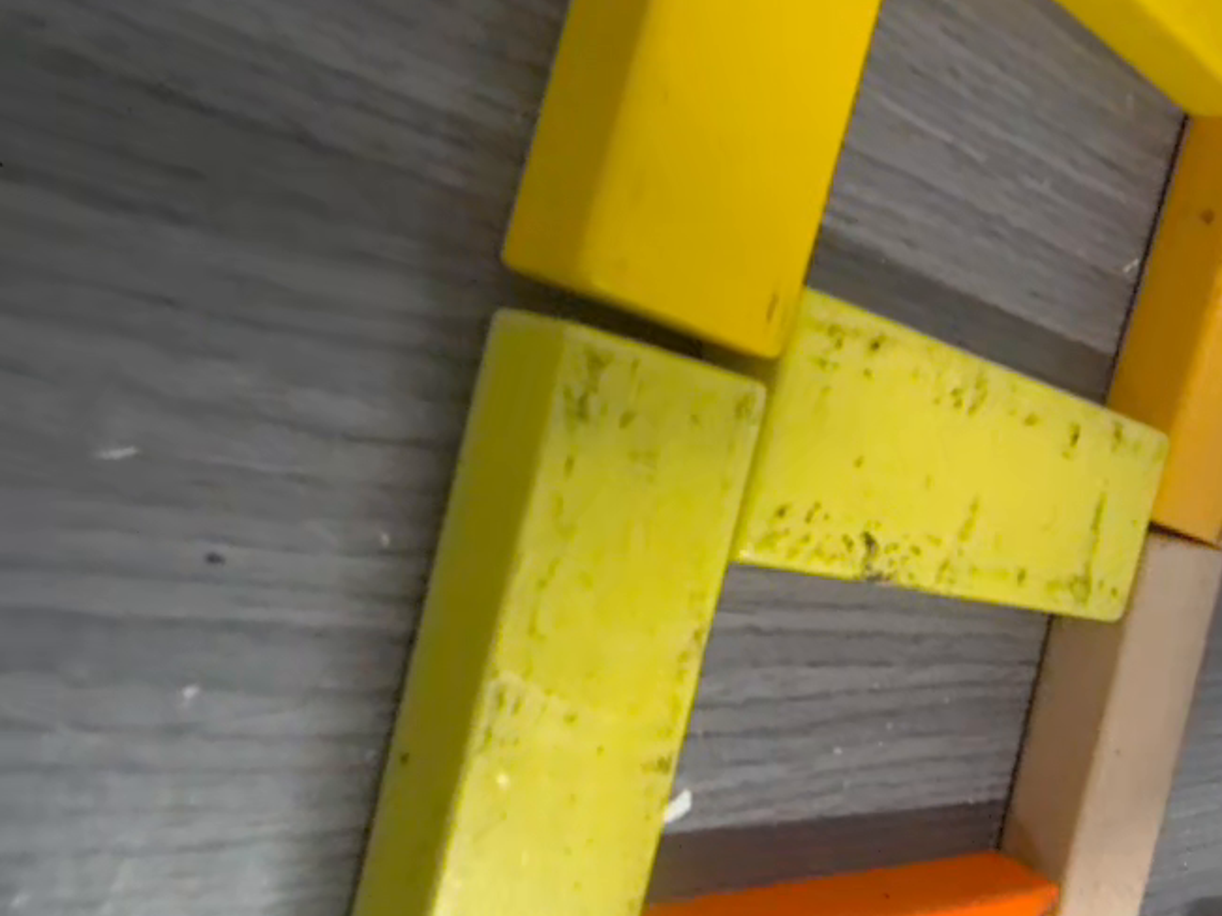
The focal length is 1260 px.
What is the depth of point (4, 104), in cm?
9.6
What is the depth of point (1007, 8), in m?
0.174
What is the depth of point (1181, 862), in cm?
27.2
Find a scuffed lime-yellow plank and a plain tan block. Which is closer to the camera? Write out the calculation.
Scuffed lime-yellow plank: pixel (612, 436), depth ≈ 12.3 cm
Plain tan block: pixel (1114, 687), depth ≈ 20.2 cm
Compare the depths: 12.3 < 20.2
Closer: scuffed lime-yellow plank
